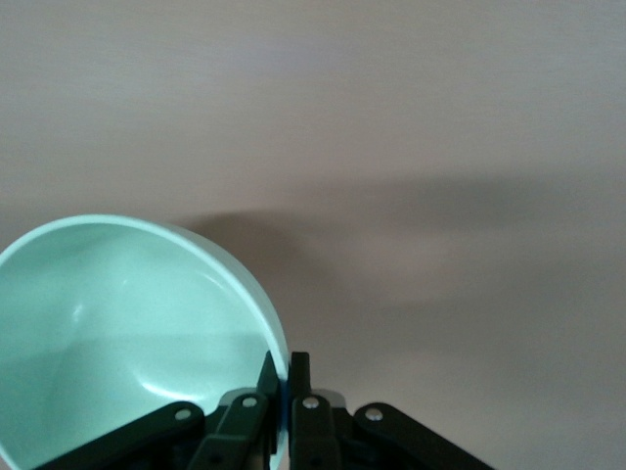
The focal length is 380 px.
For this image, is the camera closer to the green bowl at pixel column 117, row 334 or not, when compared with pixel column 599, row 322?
Yes

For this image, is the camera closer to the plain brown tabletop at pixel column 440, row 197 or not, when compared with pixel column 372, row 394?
Yes

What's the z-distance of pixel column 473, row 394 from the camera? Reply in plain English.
About 9 in.

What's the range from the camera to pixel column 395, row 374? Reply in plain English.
I'd estimate 9 in.

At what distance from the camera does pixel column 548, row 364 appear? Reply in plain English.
About 9 in.

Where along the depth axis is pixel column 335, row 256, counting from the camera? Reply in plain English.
Pixel column 335, row 256 sits about 8 in away.

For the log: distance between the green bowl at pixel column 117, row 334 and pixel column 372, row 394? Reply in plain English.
Just about 6 in.

